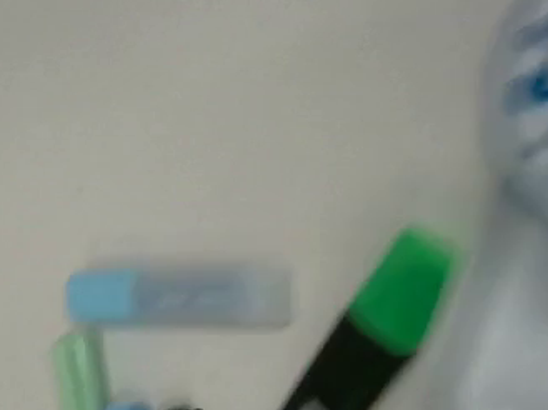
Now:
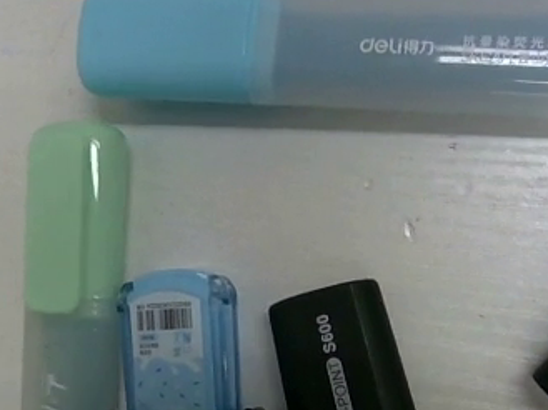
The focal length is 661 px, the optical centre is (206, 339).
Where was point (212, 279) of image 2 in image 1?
[128, 408]
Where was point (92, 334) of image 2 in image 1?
out of view
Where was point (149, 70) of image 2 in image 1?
[92, 312]
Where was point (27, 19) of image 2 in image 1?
[63, 275]
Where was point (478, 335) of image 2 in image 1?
out of view
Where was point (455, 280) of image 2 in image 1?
[233, 402]
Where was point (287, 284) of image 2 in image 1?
[170, 406]
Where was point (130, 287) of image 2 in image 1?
out of view
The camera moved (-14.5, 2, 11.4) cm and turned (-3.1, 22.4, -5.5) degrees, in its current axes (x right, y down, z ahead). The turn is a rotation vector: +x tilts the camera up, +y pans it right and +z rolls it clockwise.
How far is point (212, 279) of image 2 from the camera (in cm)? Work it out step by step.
In image 1: (128, 408)
Lens distortion: small
Corrected for the turn = (128, 408) rotated by (3.1, -22.4, 5.5) degrees = (-167, 356)
Parallax in x = -167 - 212 = -379 px
Pixels from centre = -167 - 206 = -373 px
Depth = (focal length * move right - pixels from centre * move ahead) / parallax = (661 * (-14.5) - (-373) * 11.4) / (-379) = (-9584.5 - (-4252.2)) / (-379) = -5332.3 / (-379) = 14.1 cm
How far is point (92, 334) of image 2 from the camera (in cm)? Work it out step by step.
In image 1: out of view, so can't triangulate
Estimated depth ~ 14.9 cm
